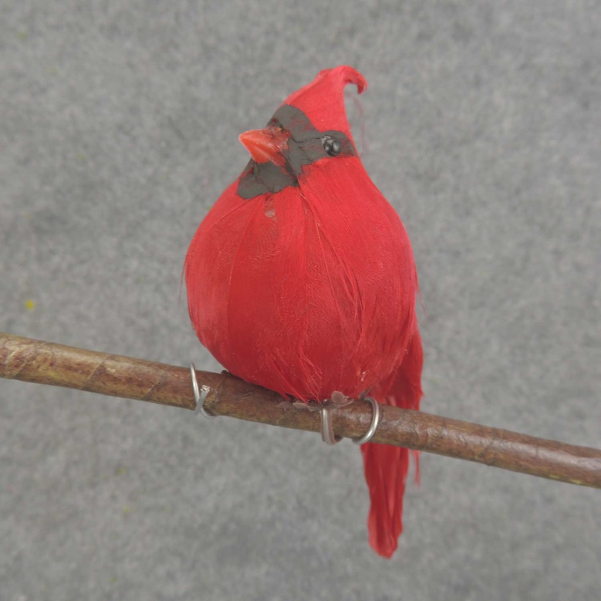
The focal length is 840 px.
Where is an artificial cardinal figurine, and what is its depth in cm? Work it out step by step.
Position in the image: (314, 279)
Edge pixels: (278, 109), (379, 553)
Size in the image = √((379 − 278)² + (553 − 109)²) = 455 px
Real size ≈ 11.5 cm
Distance from the camera = focal length × real size ÷ size in the image = 840 × 11.5 ÷ 455 = 21.2 cm
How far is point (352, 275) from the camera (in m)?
0.206
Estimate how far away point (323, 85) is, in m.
0.226
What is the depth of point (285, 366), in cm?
21.0
